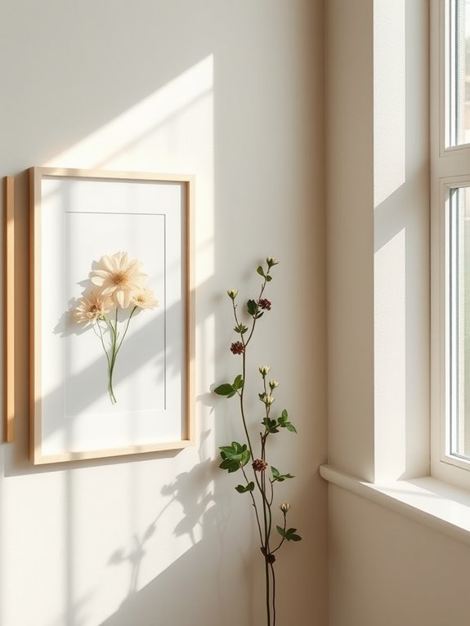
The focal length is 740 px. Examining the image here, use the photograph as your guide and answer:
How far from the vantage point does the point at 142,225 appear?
5.75 ft

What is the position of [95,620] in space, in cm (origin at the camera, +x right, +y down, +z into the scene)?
(-33, 73, 175)

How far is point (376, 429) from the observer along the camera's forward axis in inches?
71.7

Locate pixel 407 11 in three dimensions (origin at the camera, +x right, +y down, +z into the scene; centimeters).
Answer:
(42, -74, 182)

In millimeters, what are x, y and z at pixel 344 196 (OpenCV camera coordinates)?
(283, -301, 1918)

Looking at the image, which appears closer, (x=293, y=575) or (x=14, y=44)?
(x=14, y=44)

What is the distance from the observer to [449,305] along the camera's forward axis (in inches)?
72.2

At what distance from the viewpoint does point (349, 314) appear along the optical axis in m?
1.91

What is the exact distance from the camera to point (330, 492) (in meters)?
2.00

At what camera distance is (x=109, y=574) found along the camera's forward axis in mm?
1759

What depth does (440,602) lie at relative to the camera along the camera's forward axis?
162cm

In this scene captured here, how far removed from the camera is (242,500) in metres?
1.91

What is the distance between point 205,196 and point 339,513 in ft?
2.95

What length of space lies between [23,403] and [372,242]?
91 centimetres

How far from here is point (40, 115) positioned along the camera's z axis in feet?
5.44

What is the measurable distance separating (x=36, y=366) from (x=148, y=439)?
0.33 metres

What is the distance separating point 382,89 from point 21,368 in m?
1.08

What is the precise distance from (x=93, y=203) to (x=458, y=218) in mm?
873

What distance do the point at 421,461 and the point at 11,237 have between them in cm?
113
